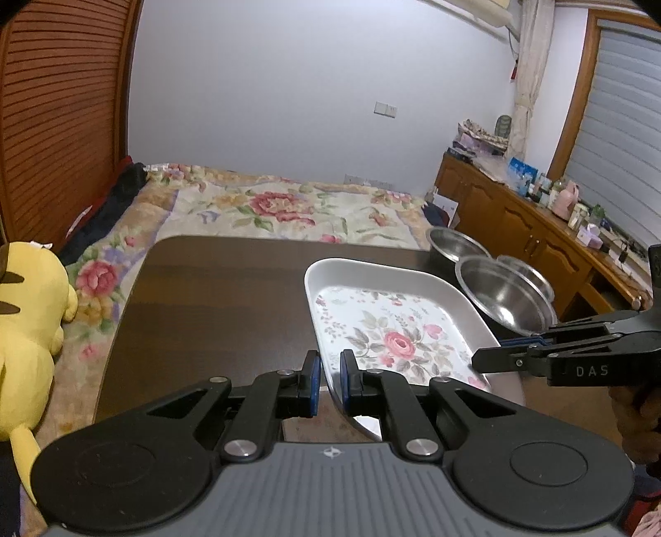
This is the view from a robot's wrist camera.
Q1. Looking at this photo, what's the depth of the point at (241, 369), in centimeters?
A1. 27.5 centimeters

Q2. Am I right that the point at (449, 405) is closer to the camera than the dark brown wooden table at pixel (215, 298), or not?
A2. yes

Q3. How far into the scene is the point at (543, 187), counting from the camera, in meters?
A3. 1.624 meters

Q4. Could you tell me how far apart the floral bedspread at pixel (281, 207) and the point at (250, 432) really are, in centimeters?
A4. 121.3 centimeters

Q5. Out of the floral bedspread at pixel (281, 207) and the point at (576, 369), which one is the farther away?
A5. the floral bedspread at pixel (281, 207)

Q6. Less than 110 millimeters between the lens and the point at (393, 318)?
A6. no

